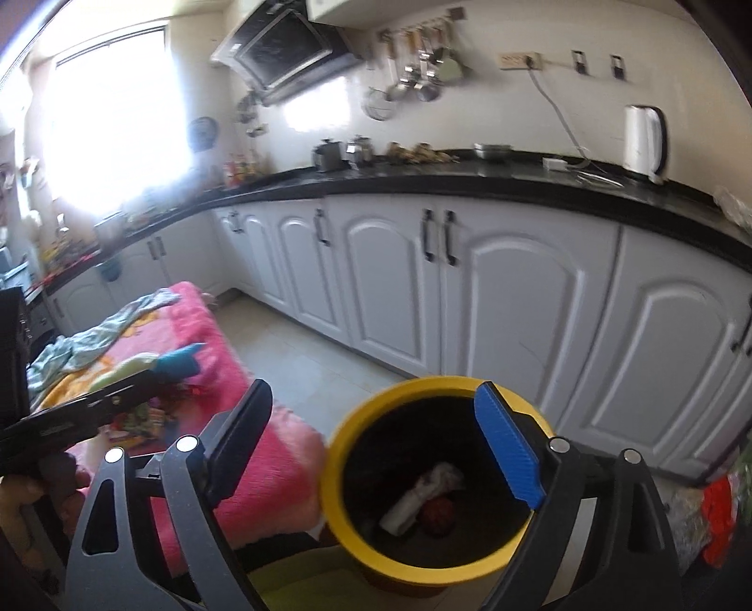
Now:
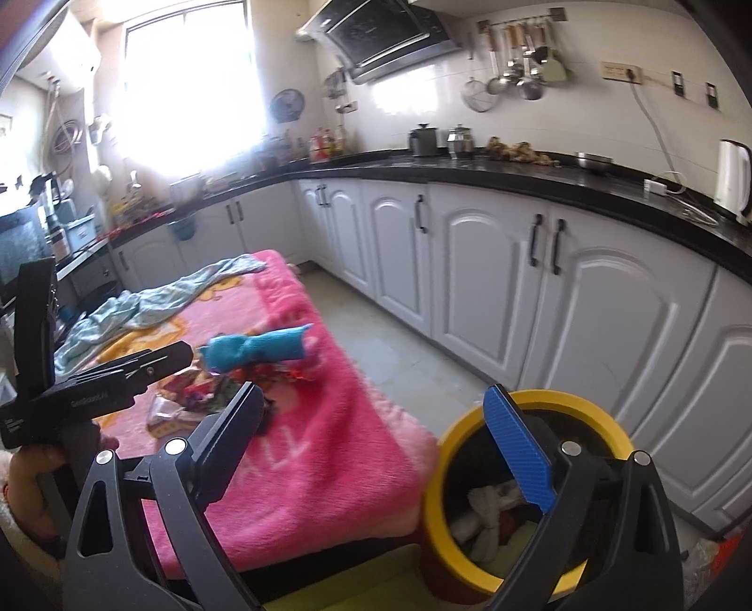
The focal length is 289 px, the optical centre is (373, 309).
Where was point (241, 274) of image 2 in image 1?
[158, 308]
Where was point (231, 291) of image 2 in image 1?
[149, 325]
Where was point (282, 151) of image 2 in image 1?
[198, 181]
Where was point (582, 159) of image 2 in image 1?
[480, 150]
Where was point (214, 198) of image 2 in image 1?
[136, 235]
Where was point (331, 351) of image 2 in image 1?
[228, 366]
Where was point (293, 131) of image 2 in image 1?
[208, 160]
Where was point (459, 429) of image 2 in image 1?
[350, 424]
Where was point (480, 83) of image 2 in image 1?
[379, 92]
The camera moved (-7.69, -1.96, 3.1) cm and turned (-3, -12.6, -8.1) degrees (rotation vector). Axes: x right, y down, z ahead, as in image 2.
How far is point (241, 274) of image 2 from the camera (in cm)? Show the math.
Match in image 1: (158, 308)
Lens distortion: too large to triangulate
Estimated depth ≈ 70.0 cm
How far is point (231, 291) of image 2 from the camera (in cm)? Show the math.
Match in image 1: (149, 325)
Lens distortion: too large to triangulate
Estimated depth ≈ 61.9 cm
